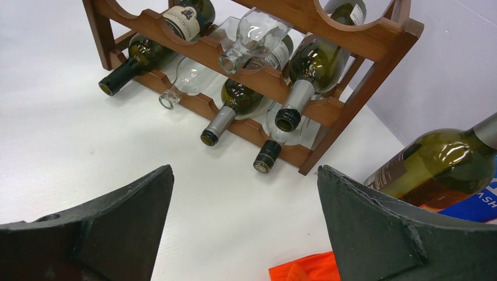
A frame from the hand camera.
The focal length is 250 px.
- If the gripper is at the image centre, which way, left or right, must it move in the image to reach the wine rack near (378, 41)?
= right
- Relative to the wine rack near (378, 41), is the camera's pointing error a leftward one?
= yes
